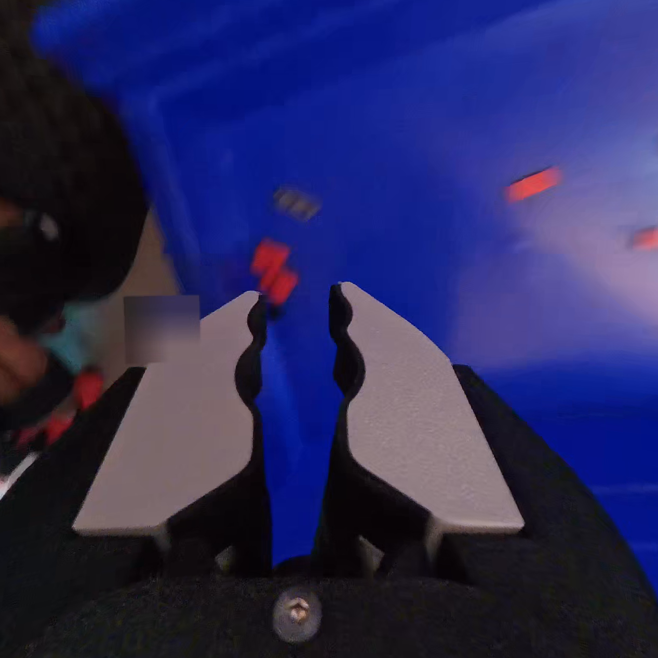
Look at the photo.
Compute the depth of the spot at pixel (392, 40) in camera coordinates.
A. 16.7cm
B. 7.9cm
A
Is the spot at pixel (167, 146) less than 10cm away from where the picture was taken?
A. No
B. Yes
A
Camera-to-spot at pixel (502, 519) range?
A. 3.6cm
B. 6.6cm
B
